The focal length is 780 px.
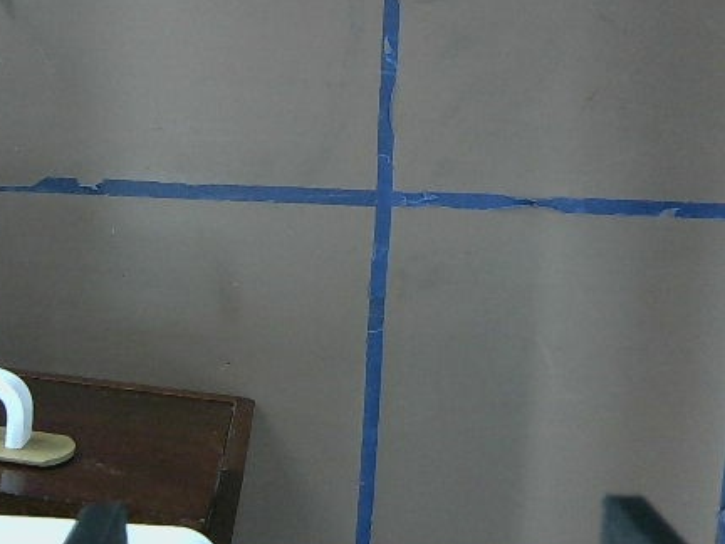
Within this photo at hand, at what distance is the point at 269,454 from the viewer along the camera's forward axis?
504mm

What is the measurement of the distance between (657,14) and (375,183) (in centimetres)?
19.9

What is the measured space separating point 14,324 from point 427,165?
0.912ft

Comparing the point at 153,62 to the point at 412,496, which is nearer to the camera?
the point at 153,62

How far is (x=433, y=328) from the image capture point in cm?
49.9

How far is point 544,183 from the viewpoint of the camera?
48.9 centimetres

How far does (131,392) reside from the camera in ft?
1.567

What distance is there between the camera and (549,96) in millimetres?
480

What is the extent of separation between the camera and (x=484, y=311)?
1.639ft

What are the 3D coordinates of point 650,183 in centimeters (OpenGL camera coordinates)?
(17.8, 5.5, -49.4)

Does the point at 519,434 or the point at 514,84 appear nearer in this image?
the point at 514,84

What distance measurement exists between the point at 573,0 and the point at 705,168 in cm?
13.3

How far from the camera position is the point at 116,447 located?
1.261 feet

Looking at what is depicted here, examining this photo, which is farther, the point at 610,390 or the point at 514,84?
the point at 610,390

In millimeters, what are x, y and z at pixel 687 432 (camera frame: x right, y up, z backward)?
(209, -103, -523)

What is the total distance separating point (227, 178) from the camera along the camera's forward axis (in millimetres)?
473

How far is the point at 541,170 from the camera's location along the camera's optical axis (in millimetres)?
487

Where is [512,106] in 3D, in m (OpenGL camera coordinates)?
(0.092, 0.102, -0.479)

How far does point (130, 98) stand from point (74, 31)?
0.052 meters

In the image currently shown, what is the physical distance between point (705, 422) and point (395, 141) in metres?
0.271

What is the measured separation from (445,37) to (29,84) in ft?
0.837
